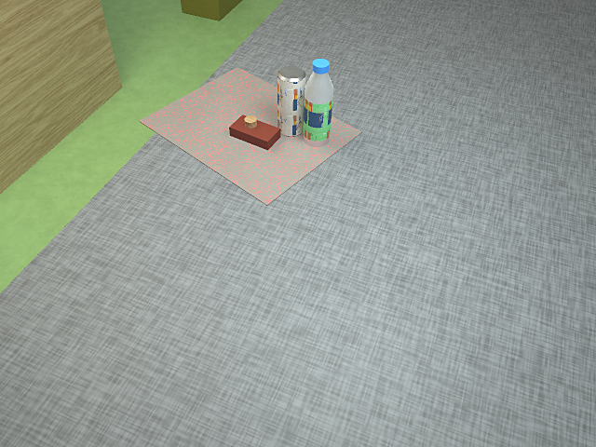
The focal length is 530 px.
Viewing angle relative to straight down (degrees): 42
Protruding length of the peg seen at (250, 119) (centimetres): 1.3
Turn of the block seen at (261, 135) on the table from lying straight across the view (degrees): 29
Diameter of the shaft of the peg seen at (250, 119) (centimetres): 2.4
